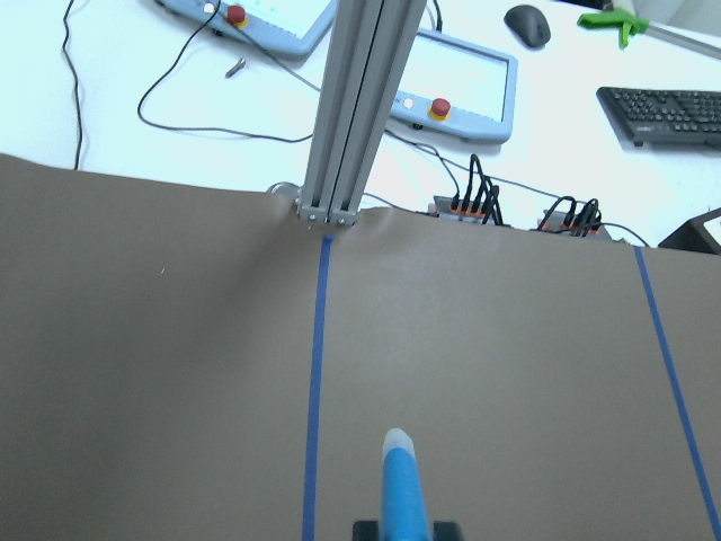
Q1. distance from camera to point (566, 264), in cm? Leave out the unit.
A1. 63.2

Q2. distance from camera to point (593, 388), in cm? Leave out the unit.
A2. 55.4

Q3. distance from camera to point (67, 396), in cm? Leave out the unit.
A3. 44.8

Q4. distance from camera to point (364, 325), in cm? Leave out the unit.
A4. 53.7

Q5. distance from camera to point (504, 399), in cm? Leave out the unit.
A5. 52.6

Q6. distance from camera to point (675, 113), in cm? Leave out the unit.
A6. 96.6

